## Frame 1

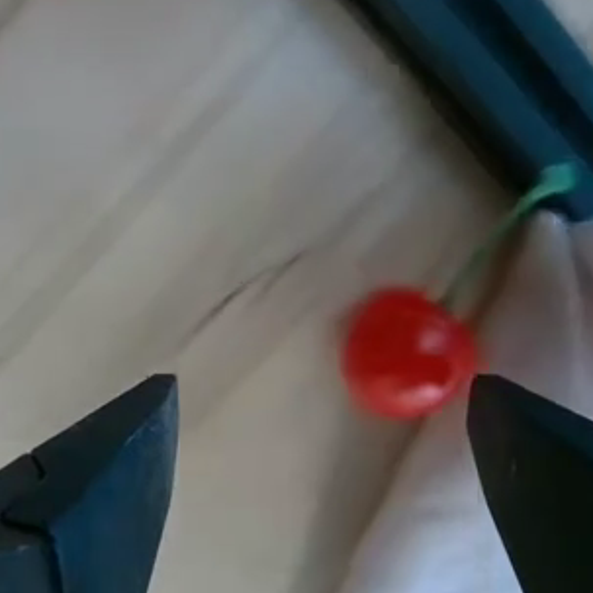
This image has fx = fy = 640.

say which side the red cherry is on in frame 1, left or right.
Right

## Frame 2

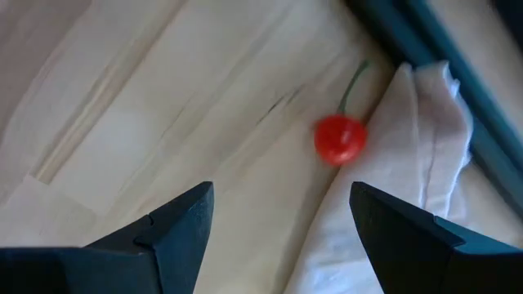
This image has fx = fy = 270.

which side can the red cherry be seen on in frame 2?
Right

